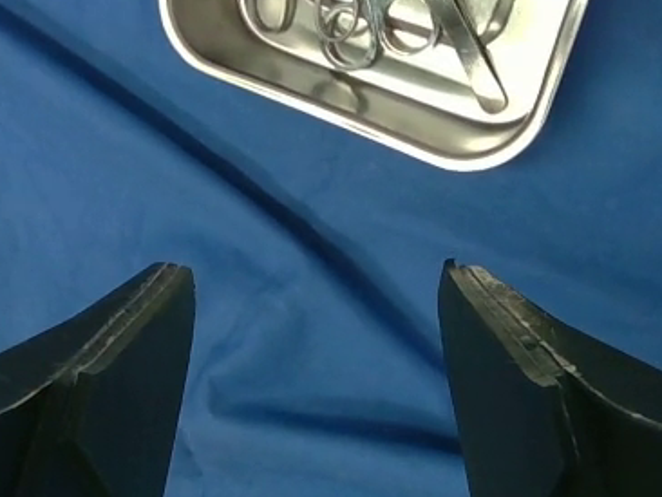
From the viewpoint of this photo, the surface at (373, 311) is 0.322 m away.
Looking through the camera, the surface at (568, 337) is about 0.101 m away.
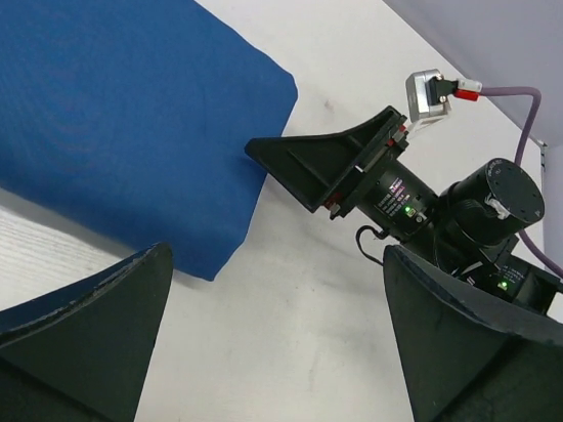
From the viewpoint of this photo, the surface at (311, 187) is 0.321 m away.
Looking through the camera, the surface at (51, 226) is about 0.328 m away.
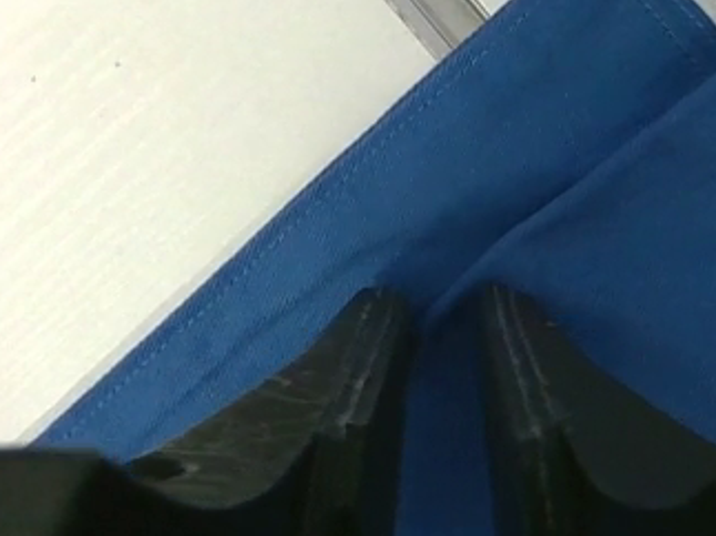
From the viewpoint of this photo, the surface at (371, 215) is 0.150 m away.
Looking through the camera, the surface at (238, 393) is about 0.153 m away.
